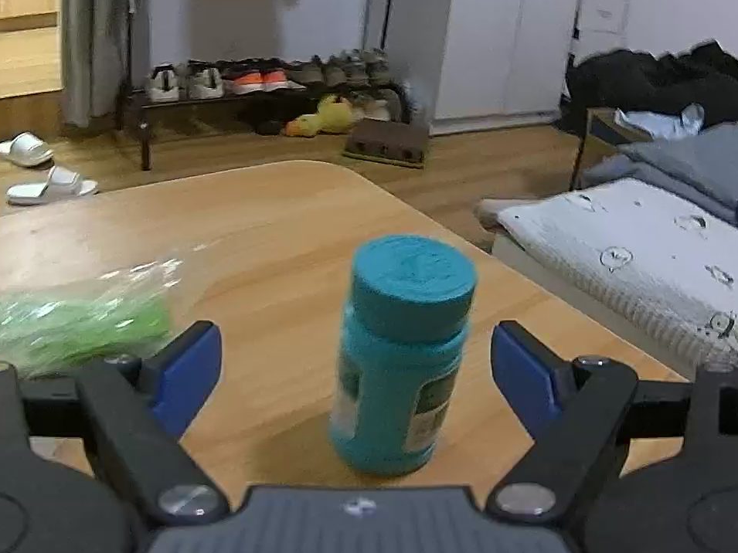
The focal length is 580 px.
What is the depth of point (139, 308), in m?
0.230
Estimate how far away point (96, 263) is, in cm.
31.8
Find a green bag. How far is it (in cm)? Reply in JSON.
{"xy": [79, 319], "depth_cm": 22.0}
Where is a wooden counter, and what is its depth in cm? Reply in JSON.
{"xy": [249, 235], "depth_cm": 37.3}
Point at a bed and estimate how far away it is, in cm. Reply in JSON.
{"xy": [711, 281], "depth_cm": 51.5}
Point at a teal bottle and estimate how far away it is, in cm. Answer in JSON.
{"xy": [403, 358], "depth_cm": 18.7}
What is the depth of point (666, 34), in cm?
237.5
